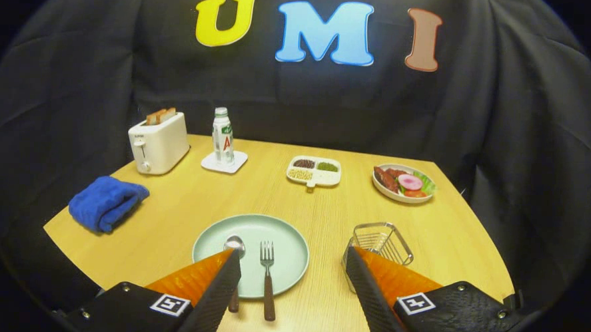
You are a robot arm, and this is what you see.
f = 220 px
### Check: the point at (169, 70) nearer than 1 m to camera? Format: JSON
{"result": true}

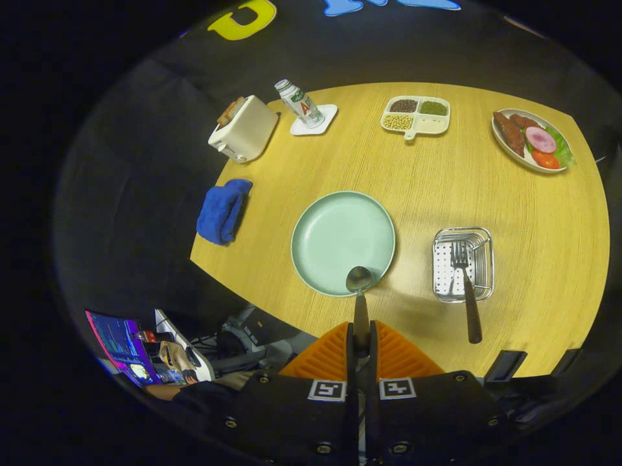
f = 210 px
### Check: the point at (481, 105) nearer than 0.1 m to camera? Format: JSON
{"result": false}

